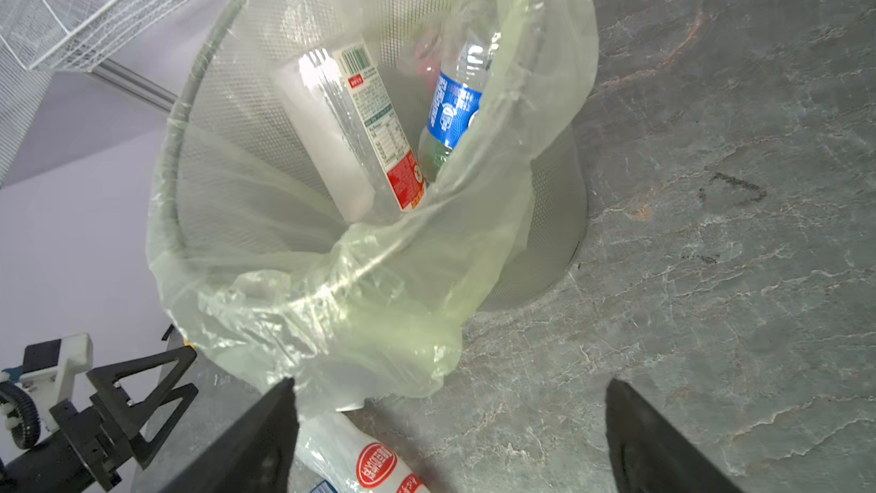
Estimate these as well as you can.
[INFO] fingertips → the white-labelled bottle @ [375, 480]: 12.9 in
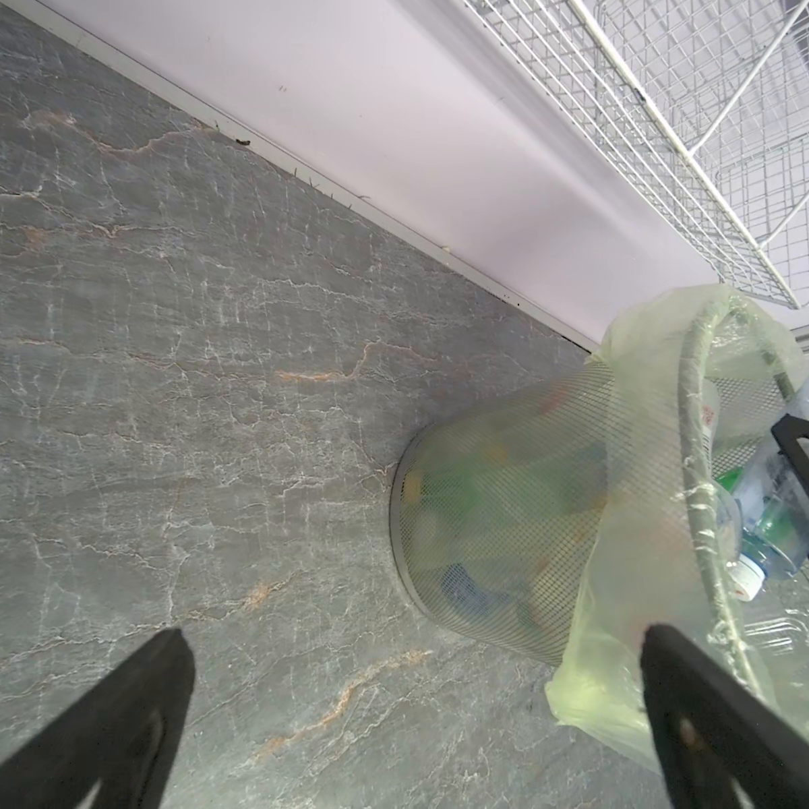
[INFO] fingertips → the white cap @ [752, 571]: 12.5 in
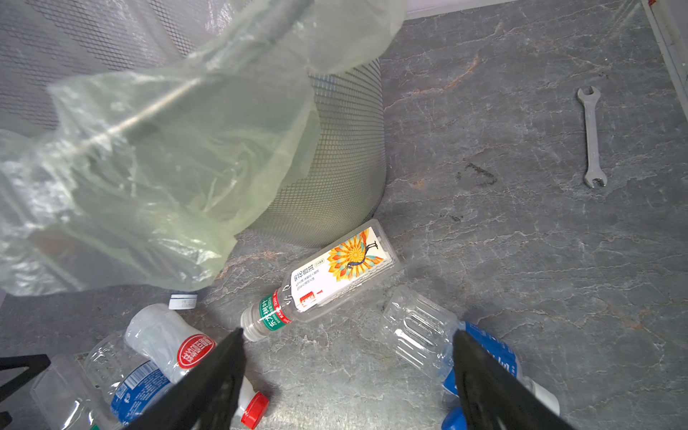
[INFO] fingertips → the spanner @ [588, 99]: 17.0 in
